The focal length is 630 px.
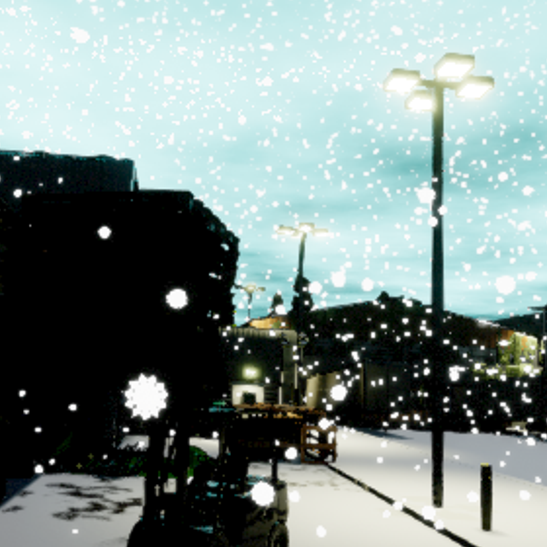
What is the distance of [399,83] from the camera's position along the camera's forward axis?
1530cm

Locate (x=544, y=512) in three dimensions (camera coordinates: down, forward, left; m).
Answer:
(5.24, 14.08, -5.78)

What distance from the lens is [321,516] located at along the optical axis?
41.8 ft

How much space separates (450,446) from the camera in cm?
3247

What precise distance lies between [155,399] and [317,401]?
46.0 meters

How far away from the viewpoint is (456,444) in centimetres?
3388

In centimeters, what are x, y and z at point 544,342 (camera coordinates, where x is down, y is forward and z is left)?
(587, 5372, -2189)

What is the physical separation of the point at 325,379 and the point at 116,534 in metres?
35.3

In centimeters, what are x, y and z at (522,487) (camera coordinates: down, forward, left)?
(590, 1770, -669)

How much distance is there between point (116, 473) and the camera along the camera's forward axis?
1583cm

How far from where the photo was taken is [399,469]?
19765 mm

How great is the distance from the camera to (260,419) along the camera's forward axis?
886 inches

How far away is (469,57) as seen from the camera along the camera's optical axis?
14404 mm

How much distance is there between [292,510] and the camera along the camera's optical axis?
1311cm
